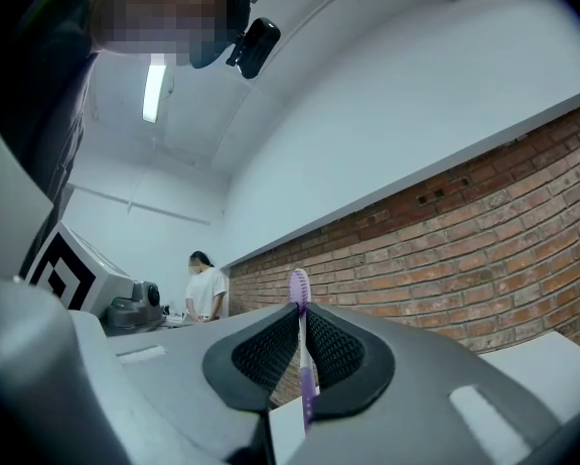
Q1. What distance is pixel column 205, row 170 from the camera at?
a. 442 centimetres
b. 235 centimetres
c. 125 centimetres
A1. b. 235 centimetres

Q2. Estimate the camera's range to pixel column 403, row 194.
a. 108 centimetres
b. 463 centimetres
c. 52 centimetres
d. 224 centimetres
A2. c. 52 centimetres

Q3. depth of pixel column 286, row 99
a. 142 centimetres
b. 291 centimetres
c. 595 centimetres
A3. a. 142 centimetres

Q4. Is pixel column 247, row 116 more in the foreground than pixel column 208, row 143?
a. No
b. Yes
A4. b. Yes

